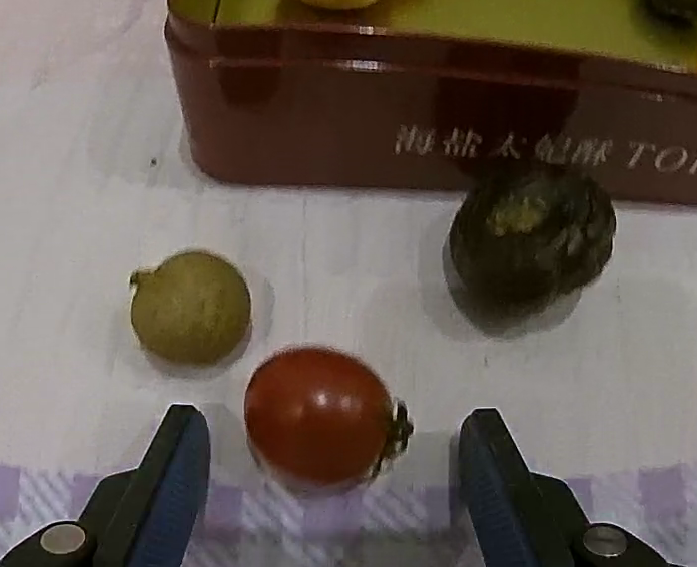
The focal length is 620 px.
Find the depth of pixel x=82, y=476.
A. 3in
B. 5in
C. 7in
D. 10in
B.
Tell me the distance from the viewpoint to pixel x=671, y=77.
A. 5in
B. 3in
A.
Of the two, pixel x=38, y=400 and pixel x=508, y=467, which is closest to the camera?
A. pixel x=38, y=400
B. pixel x=508, y=467
B.
Distance of pixel x=207, y=259 from the lens?
A. 5in
B. 3in
A.
What's the z-distance of pixel x=430, y=103 from the camera?
A. 4in
B. 5in
B.
Tell me the distance from the camera to pixel x=104, y=266.
A. 6in
B. 23in
C. 11in
D. 45in
A.
Q: distance between pixel x=508, y=467 and pixel x=207, y=259?
A. 3in
B. 7in
C. 4in
D. 11in
A.
